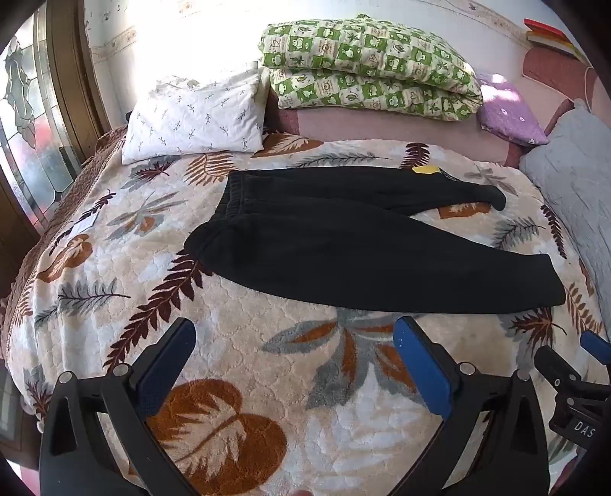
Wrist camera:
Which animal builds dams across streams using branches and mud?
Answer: Beavers build dams from branches and mud.
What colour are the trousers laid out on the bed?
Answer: The trousers are black.
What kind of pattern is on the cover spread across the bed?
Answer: Large leaves
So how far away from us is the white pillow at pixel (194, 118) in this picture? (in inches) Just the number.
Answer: 17.1
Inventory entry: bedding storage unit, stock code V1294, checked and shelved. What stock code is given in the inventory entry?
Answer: The stock code is V1294.
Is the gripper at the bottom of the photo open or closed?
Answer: It is open.
